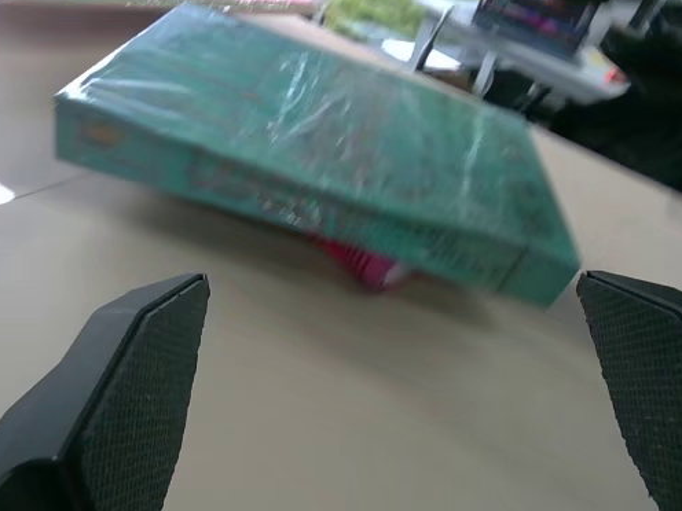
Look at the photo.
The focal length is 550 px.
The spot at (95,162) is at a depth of 22.9 cm.
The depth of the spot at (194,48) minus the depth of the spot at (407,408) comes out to 8.4 cm.
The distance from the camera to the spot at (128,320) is 7.4 cm.
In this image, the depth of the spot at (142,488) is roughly 7.0 cm.
